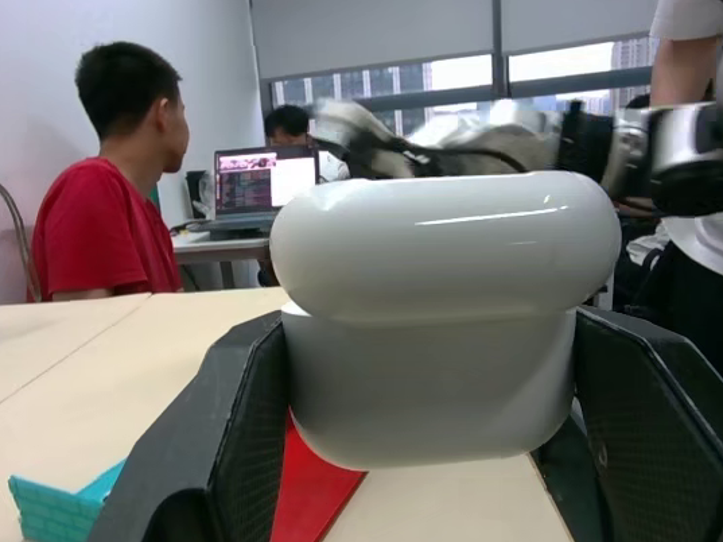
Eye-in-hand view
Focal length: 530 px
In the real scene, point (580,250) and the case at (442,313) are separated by 22 mm, point to point.
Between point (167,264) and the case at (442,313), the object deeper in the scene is point (167,264).
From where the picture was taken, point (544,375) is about 89 mm away.
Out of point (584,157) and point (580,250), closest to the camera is point (580,250).
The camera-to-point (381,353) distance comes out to 87 mm.
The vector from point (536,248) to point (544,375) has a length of 25 mm.
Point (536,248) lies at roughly 76 mm from the camera.
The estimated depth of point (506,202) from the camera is 79 mm.
